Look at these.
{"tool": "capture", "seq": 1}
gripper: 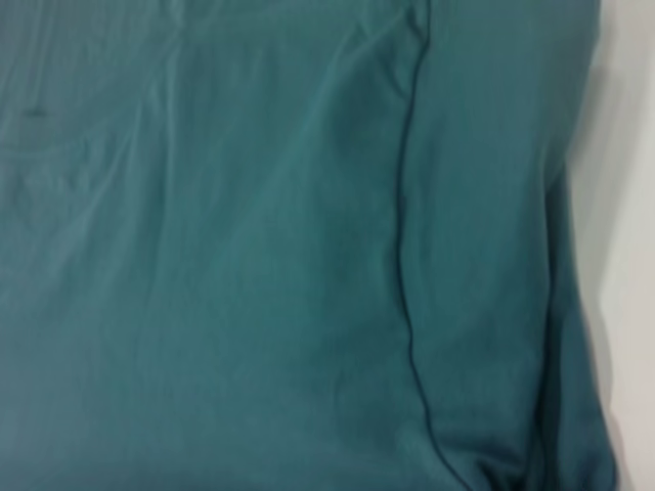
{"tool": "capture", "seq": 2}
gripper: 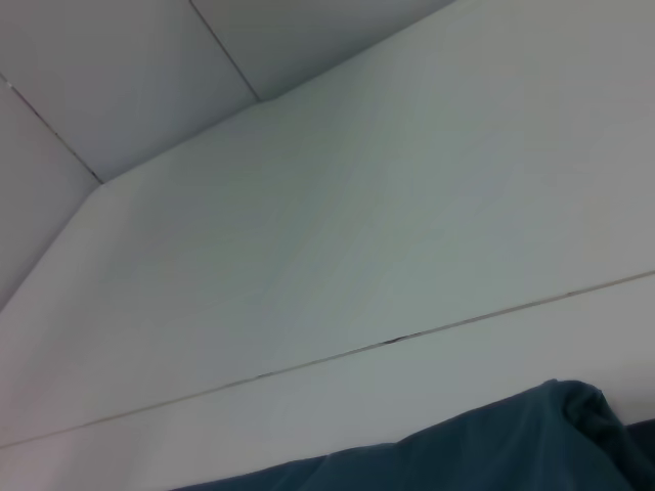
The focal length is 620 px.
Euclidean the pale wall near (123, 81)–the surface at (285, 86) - 28.4 cm
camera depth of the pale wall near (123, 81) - 104.3 cm
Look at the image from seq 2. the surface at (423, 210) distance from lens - 50.6 cm
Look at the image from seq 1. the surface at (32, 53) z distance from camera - 44.7 cm
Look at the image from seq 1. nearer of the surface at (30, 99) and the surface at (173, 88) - The surface at (173, 88)
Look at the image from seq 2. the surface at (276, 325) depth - 50.3 cm
